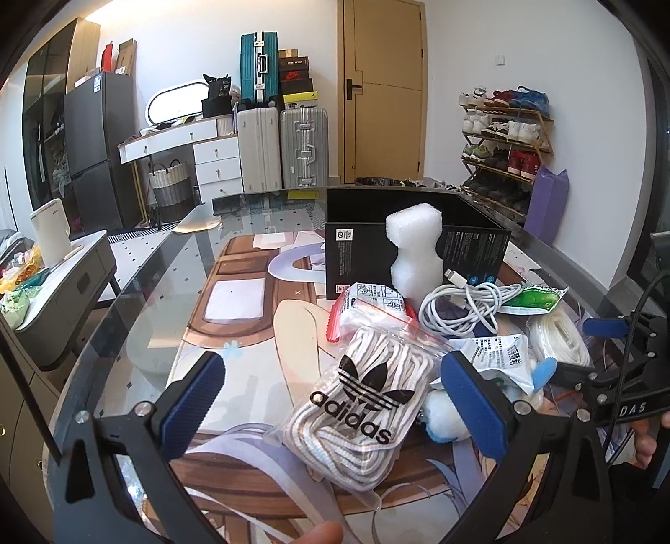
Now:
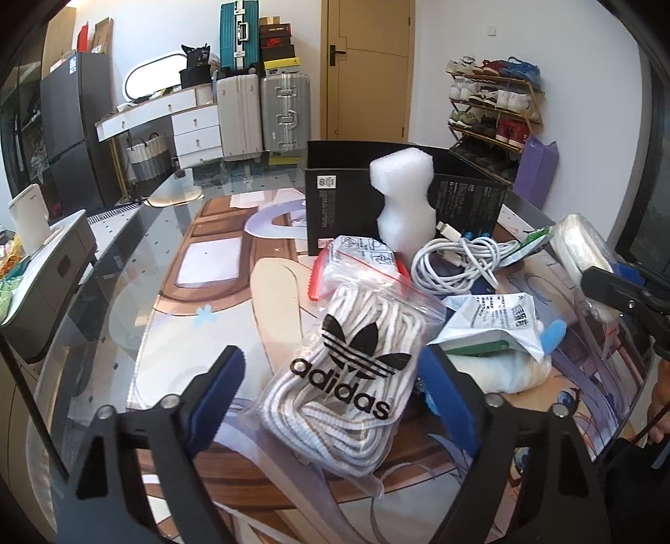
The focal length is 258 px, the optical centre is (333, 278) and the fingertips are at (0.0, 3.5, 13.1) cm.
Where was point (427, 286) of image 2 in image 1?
[433, 328]
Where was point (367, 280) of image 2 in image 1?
[381, 324]
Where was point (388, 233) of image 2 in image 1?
[400, 280]
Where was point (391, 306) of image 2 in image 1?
[401, 348]
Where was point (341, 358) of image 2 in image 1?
[354, 392]
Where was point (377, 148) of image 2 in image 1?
[392, 198]
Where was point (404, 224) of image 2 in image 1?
[414, 273]
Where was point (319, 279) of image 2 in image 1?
[336, 322]
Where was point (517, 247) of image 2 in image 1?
[519, 291]
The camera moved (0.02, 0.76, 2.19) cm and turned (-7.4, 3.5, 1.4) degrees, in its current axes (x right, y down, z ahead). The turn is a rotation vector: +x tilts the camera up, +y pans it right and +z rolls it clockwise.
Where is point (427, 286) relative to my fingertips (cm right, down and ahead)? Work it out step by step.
In image 1: (433, 328)
Lens distortion: too large to triangulate
Estimated depth ≈ 17.0 cm
Right of the camera ≈ 6.5 cm
Down from the camera ≈ 0.5 cm
Offset = (right, down, depth) - fingertips = (6.5, 0.5, 17.0) - (0.0, 3.5, 13.1) = (6.5, -3.0, 3.9) cm
Would the fingertips close on that exact spot? no
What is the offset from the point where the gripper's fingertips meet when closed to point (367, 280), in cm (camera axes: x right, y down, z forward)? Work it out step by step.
In image 1: (381, 324)
Lens distortion: small
Corrected for the turn = (381, 324) rotated by (7.4, -3.5, -1.4) degrees = (365, 289)
Parallax in y = 289 - 280 = 9 px, too small to triangulate
Estimated depth ≈ 15.9 cm
Right of the camera = (x - centre x) * depth / focal length = (367 - 333) * 15.9 / 258 = 2.1 cm
Down from the camera = (y - centre y) * depth / focal length = (280 - 278) * 15.9 / 258 = 0.1 cm
Offset = (right, down, depth) - fingertips = (2.1, 0.1, 15.9) - (0.0, 3.5, 13.1) = (2.1, -3.4, 2.8) cm
Would the fingertips close on that exact spot? no
